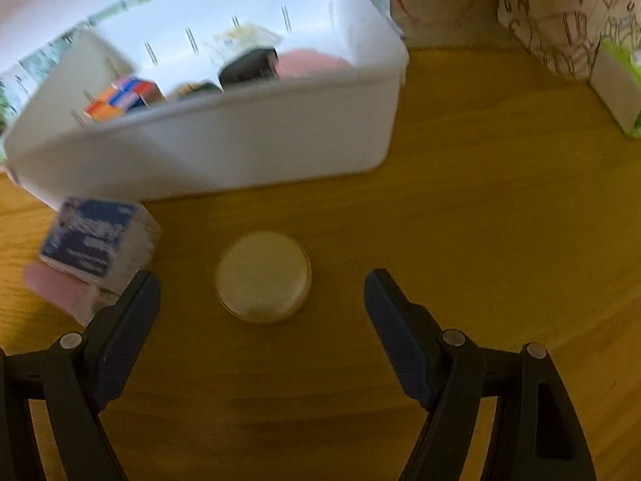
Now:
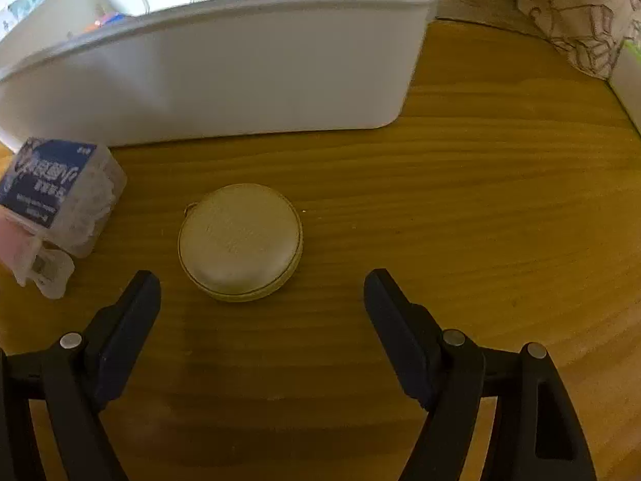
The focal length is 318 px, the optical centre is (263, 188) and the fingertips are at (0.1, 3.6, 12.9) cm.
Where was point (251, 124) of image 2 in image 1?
[262, 178]
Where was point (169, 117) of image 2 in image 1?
[192, 178]
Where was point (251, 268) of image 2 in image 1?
[272, 297]
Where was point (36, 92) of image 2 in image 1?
[73, 161]
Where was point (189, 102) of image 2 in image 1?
[209, 166]
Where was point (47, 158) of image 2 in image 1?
[90, 217]
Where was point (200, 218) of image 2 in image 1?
[229, 261]
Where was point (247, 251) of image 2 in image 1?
[268, 284]
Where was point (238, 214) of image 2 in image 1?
[259, 256]
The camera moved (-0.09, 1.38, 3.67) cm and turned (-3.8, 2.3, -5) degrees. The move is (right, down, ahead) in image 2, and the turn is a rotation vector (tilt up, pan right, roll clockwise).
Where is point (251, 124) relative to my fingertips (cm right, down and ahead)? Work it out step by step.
In image 1: (262, 178)
Lens distortion: small
With the camera's turn undone = (262, 178) rotated by (3.8, -2.3, 5) degrees = (251, 156)
Parallax in y = 156 - 124 = 32 px
Pixels from centre = 156 - 188 = -32 px
Depth = (focal length * move down - pixels from centre * move ahead) / parallax = (318 * 1.38 - (-32) * 3.67) / 32 = (438.84 - (-117.44)) / 32 = 556.28 / 32 = 17.4 cm
Right of the camera = (x - centre x) * depth / focal length = (251 - 263) * 17.4 / 318 = -0.7 cm
Down from the camera = (y - centre y) * depth / focal length = (124 - 188) * 17.4 / 318 = -3.5 cm
Offset = (right, down, depth) - fingertips = (-0.7, -3.5, 17.4) - (0.1, 3.6, 12.9) = (-0.8, -7.1, 4.5) cm
Would the fingertips close on that exact spot? no
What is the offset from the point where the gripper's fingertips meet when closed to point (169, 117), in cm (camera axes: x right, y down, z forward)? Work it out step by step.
In image 1: (192, 178)
Lens distortion: too large to triangulate
Depth by eye ~ 16.7 cm
Right of the camera ~ -5.2 cm
Down from the camera ~ -4.0 cm
Offset = (right, down, depth) - fingertips = (-5.2, -4.0, 16.7) - (0.1, 3.6, 12.9) = (-5.3, -7.6, 3.8) cm
Would the fingertips close on that exact spot? no
